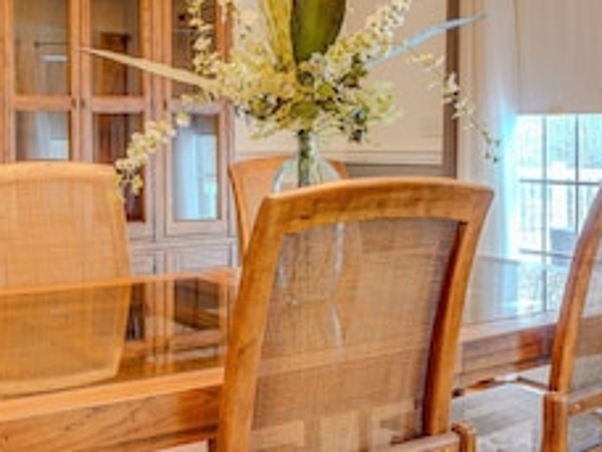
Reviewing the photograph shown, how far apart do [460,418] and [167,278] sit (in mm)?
829

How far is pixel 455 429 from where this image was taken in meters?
1.50

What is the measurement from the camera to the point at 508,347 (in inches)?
67.7

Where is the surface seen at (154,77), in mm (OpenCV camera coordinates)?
(-656, -664, 3841)

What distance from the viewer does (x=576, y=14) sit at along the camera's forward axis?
357cm

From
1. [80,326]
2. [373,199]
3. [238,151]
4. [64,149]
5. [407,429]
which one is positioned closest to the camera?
[373,199]

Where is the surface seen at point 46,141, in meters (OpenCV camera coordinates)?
(-1.07, -0.36, 3.60)

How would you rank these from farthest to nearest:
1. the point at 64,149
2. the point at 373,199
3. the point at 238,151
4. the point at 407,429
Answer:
the point at 238,151, the point at 64,149, the point at 407,429, the point at 373,199

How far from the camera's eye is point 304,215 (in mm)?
1180

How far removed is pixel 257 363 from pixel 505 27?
9.72 ft

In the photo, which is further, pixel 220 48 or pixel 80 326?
pixel 220 48

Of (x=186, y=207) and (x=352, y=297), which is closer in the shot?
(x=352, y=297)

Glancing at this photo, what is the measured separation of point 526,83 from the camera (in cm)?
380

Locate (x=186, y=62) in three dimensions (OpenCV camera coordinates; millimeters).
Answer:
(-525, -750, 3917)

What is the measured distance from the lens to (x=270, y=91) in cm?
186

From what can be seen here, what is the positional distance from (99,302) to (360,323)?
34.2 inches

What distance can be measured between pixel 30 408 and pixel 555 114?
2976 millimetres

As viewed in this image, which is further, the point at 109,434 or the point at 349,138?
the point at 349,138

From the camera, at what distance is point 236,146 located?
430 cm

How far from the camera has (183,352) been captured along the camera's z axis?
1574 millimetres

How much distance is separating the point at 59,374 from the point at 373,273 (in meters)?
0.53

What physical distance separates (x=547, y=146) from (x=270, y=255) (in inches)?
114

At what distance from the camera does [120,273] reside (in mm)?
2438
